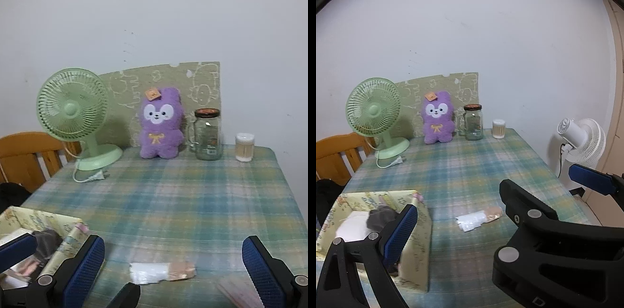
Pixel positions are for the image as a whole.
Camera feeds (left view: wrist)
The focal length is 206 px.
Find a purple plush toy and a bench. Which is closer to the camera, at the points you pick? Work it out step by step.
Purple plush toy: at (159, 125), depth ≈ 58.3 cm
Bench: at (191, 194), depth ≈ 45.7 cm
Compare the depths: 45.7 < 58.3
Closer to the camera: bench
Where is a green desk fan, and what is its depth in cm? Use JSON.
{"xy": [74, 118], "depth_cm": 49.5}
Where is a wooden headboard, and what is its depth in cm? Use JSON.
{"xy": [21, 158], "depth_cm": 86.2}
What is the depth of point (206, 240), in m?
0.339
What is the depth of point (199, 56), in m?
0.538
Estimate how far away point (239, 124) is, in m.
0.630
